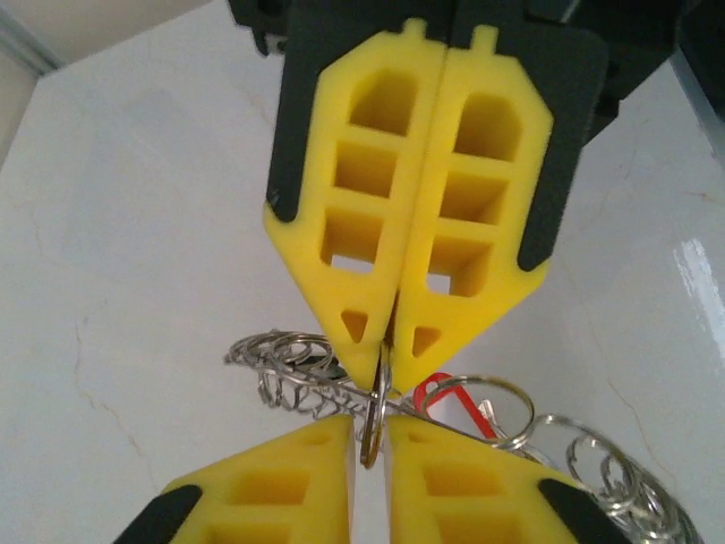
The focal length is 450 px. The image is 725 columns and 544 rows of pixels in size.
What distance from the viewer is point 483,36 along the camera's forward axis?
0.233 ft

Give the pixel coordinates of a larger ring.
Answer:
(489, 399)

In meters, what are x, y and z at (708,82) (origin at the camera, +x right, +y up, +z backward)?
(0.208, 0.114, -0.266)

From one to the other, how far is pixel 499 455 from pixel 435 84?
0.201ft

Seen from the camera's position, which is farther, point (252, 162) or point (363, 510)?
point (252, 162)

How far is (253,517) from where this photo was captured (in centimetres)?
5.9

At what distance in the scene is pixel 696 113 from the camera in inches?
10.37

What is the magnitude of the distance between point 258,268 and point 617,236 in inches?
9.47

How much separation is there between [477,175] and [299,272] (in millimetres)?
35

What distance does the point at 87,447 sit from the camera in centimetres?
32.7

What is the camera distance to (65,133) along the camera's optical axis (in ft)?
1.764

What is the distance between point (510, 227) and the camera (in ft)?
0.253

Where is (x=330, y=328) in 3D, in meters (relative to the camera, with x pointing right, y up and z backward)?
(-0.006, -0.010, -0.082)

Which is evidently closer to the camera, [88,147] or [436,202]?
[436,202]

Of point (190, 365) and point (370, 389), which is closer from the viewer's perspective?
point (370, 389)

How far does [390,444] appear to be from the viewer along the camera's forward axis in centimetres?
7.9

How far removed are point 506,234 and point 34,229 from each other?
549 mm

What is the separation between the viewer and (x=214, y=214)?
38.0cm
